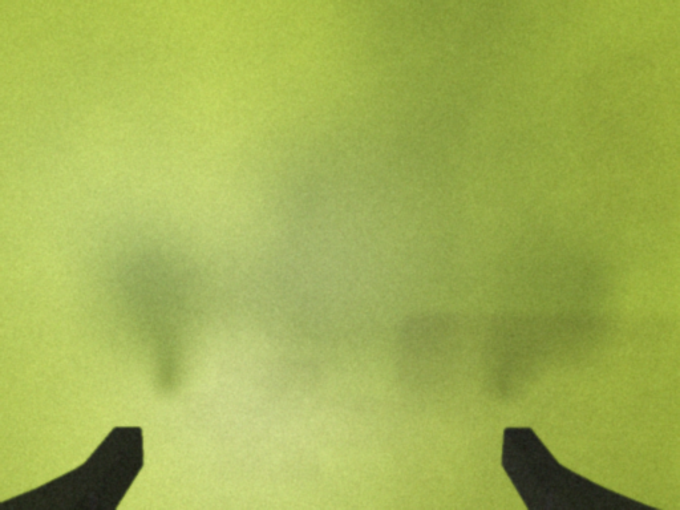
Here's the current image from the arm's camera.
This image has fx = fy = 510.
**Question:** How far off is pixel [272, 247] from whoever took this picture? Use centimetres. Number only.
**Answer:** 13.2

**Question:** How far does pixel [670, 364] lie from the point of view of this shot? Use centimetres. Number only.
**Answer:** 13.7

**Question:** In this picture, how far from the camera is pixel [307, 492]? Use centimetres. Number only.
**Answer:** 14.1

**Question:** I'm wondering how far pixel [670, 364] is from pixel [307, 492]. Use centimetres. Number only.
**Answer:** 10.4

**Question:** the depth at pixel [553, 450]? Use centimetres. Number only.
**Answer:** 14.0

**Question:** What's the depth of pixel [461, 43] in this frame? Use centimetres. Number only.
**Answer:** 12.5

